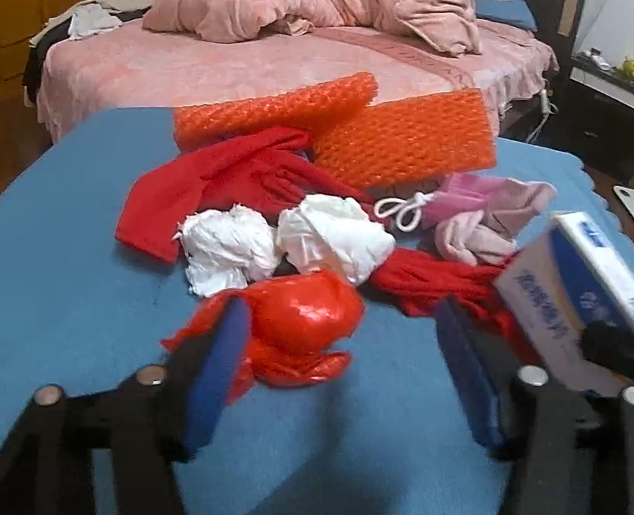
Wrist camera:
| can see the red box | no |
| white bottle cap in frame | no |
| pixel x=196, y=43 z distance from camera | 79.2 cm |
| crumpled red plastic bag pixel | x=304, y=330 |
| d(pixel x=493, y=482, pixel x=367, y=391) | 7.5 cm |
